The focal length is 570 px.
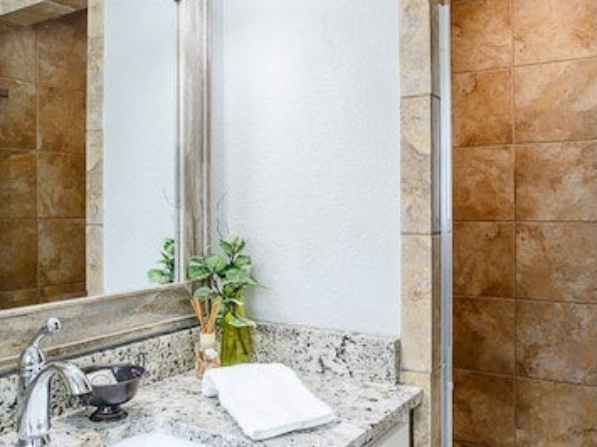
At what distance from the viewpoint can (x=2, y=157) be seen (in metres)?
1.15

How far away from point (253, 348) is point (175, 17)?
3.03ft

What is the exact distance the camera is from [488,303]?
2.38 m

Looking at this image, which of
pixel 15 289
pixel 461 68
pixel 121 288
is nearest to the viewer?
pixel 15 289

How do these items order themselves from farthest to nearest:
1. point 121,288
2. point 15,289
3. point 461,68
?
1. point 461,68
2. point 121,288
3. point 15,289

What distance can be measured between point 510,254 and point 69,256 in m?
1.73

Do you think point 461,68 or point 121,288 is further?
point 461,68

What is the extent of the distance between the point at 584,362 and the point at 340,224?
1.33 meters

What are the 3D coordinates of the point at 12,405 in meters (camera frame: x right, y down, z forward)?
(-0.55, 0.35, 1.12)

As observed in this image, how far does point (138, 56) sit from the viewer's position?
4.72 feet

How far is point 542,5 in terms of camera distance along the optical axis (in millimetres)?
2228

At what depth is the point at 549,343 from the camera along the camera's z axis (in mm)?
2252

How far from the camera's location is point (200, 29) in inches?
61.4

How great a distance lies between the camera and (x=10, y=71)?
3.81 ft

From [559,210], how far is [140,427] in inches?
69.4

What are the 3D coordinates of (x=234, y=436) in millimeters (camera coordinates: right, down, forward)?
(-122, 404, 1097)

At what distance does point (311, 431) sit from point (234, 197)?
29.0 inches

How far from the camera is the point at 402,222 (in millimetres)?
1363

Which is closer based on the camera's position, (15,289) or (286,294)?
(15,289)

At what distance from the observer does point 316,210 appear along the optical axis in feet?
4.90

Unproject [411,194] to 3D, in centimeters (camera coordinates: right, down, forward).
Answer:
(27, -7, 135)

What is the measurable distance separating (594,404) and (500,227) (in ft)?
2.45
